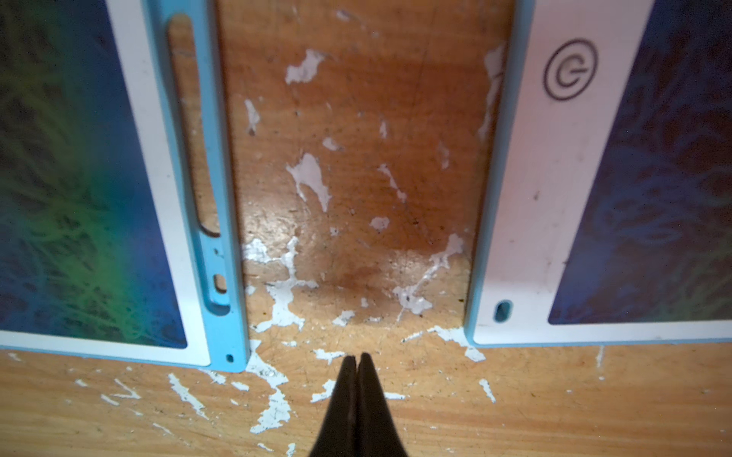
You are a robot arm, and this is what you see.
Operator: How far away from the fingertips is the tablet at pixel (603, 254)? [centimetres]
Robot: roughly 9.4 cm
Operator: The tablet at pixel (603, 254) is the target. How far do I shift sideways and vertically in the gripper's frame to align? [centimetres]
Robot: right by 8.4 cm and up by 4.0 cm
